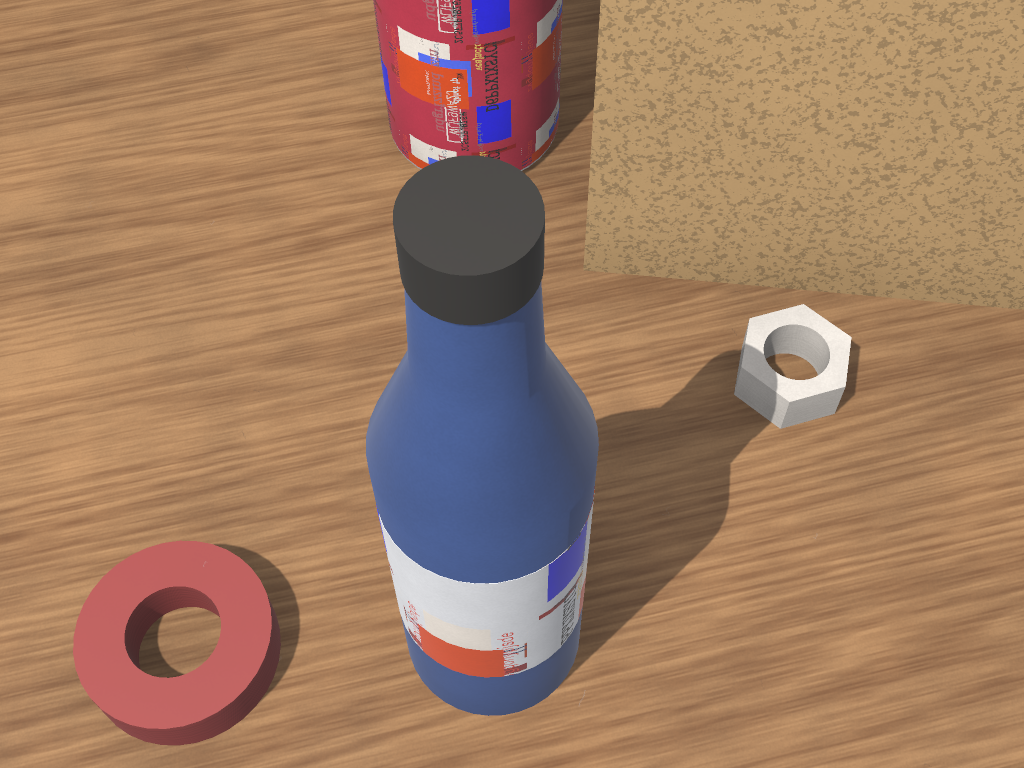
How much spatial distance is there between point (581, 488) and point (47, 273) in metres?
0.30

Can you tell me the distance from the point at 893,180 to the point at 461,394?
24.4cm

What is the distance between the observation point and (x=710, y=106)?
0.45m

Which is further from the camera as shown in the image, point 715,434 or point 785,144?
point 715,434

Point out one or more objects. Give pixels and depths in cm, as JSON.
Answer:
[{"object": "nut", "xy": [801, 342], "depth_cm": 50.5}]

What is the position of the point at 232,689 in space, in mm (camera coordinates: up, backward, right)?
(-99, -426, -91)

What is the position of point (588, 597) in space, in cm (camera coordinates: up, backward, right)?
(-7.5, -46.2, 2.7)

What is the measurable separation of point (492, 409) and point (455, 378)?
0.57 inches

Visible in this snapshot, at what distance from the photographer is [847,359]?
488mm

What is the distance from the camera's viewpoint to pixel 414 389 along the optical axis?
301mm

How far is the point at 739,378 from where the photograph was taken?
0.49 meters

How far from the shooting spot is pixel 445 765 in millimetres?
432

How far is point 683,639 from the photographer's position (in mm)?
454

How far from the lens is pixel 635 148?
0.47 metres

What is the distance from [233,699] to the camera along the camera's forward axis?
42.5 centimetres

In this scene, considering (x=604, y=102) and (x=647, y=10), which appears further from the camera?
(x=604, y=102)

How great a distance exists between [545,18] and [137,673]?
27.7 centimetres
